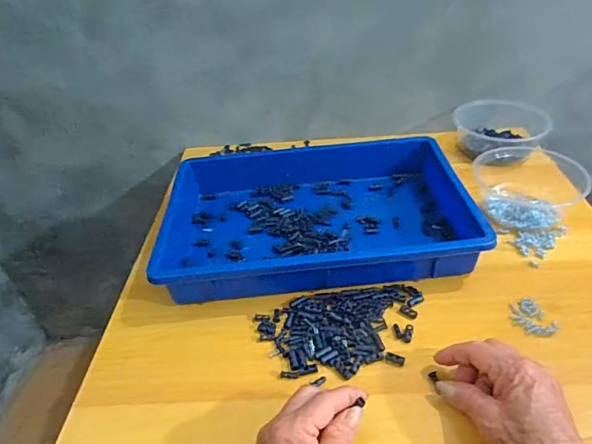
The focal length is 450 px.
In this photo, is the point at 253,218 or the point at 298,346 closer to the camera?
the point at 298,346

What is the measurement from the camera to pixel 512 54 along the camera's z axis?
723 millimetres

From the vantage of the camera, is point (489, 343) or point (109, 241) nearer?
point (489, 343)

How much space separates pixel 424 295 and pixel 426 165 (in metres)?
0.224

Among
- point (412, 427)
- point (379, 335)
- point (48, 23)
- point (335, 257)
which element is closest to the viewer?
point (412, 427)

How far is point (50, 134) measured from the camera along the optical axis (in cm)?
87.8

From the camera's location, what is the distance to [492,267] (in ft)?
1.686

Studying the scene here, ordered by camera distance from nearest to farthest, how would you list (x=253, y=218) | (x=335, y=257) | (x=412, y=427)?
(x=412, y=427)
(x=335, y=257)
(x=253, y=218)

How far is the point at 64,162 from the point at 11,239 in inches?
10.31

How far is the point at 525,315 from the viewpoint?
1.467 ft

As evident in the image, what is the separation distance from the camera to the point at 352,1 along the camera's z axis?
2.243ft

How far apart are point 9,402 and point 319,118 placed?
0.948m

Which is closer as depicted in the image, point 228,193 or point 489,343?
point 489,343

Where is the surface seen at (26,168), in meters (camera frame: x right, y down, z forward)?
(-0.537, -0.107, 0.919)

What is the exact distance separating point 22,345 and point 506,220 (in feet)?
3.648

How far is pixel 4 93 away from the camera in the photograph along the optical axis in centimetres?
81.2

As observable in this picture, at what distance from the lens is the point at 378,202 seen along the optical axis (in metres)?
0.628

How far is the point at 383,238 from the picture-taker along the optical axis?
0.560m

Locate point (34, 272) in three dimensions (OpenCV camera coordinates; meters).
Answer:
(-0.627, 0.121, 1.103)

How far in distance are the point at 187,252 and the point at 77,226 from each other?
590 millimetres

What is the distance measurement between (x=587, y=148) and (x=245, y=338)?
69.5cm

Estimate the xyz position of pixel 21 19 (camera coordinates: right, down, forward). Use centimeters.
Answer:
(-43.3, -32.0, 72.8)

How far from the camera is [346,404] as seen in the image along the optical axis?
35.1cm
